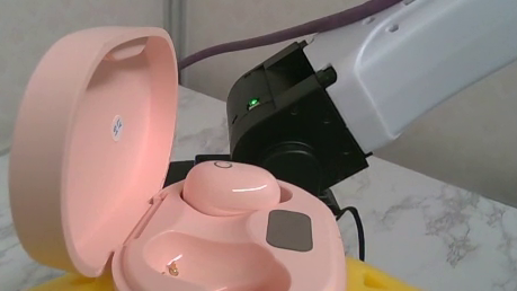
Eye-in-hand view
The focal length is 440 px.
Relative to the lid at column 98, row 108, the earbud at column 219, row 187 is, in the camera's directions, 0.9 inches to the right, 0.6 inches down and 0.4 inches forward.
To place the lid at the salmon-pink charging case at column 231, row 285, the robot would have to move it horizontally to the right in the image.
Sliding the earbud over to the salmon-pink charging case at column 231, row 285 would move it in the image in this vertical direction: down.
